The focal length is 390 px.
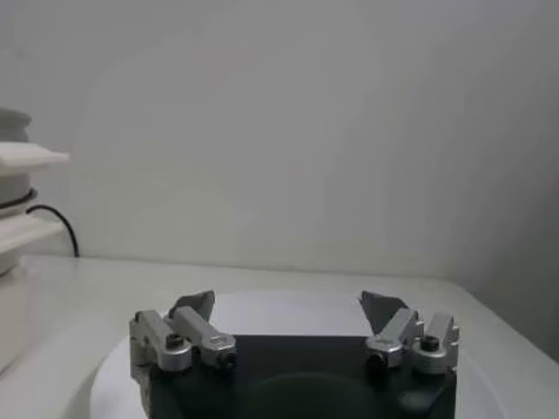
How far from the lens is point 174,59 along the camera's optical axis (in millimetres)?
583

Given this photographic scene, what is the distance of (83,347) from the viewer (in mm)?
375

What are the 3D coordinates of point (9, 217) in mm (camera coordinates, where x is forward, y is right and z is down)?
(307, -221, 7)

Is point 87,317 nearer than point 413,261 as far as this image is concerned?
Yes

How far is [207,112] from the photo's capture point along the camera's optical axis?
1.956 ft

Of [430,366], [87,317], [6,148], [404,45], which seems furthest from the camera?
[404,45]

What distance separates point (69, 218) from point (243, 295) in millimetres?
361

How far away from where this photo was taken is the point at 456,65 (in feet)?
1.917

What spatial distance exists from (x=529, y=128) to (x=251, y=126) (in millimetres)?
434

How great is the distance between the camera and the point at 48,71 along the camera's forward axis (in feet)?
1.932

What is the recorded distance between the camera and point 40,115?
60.1 centimetres

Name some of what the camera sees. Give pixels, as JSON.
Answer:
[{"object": "flat white plate", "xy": [122, 367]}]

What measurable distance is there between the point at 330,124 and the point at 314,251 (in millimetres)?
207

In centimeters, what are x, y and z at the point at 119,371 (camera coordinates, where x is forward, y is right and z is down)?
(30.2, -12.8, 12.9)

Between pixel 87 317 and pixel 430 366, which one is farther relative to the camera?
pixel 87 317

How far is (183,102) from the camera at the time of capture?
59.4 cm

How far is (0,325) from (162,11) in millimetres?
474

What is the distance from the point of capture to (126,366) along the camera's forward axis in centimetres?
31.1
